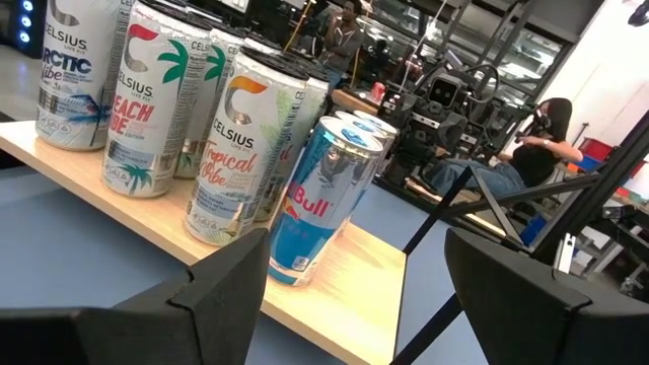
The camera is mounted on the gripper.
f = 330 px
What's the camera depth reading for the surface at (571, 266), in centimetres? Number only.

72.5

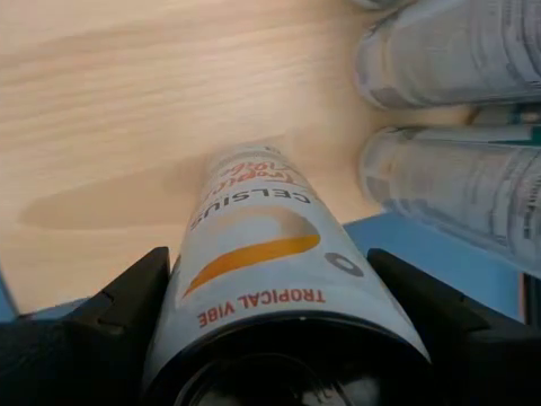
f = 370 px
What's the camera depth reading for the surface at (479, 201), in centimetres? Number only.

14.1

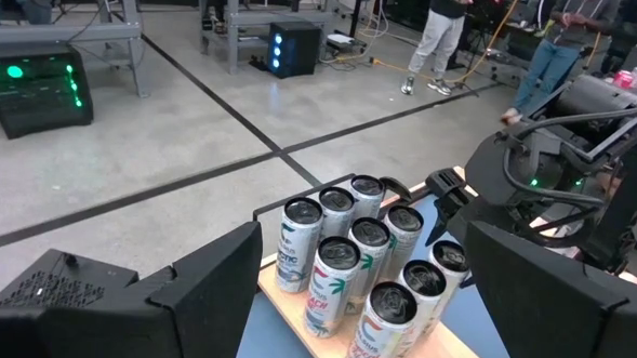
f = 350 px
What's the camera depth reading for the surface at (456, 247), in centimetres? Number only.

44.3

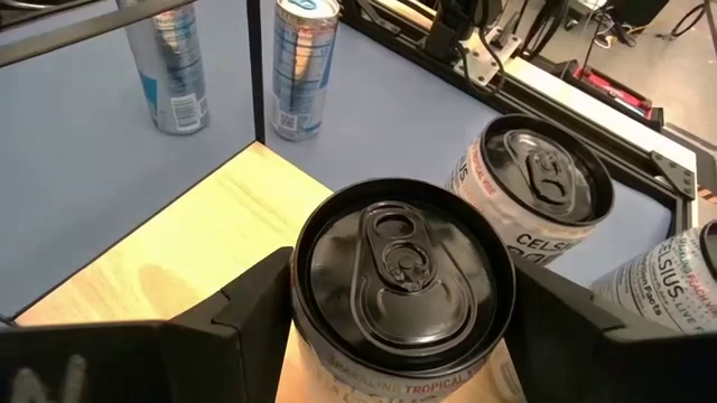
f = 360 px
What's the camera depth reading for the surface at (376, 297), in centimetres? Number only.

8.5

